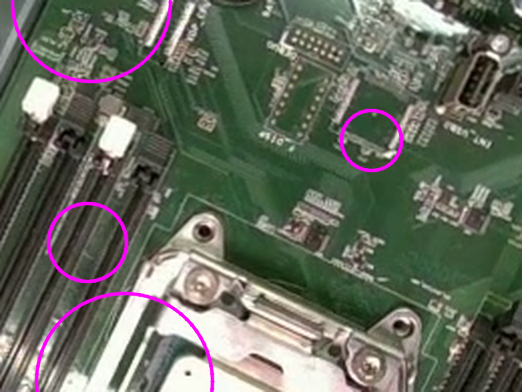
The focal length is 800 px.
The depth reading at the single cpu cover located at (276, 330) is 20.2 centimetres.
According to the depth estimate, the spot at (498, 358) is 20.7 centimetres from the camera.
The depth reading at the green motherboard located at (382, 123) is 21.0 centimetres.
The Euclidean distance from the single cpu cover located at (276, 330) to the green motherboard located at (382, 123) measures 5.9 centimetres.
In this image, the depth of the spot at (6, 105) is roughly 20.0 centimetres.
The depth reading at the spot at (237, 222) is 20.7 centimetres.
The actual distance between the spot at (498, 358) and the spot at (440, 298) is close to 2.0 centimetres.
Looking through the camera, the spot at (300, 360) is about 20.1 centimetres away.
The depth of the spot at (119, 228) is 20.1 centimetres.
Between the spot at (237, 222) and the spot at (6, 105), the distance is 6.7 centimetres.
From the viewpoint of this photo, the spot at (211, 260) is 20.2 centimetres away.
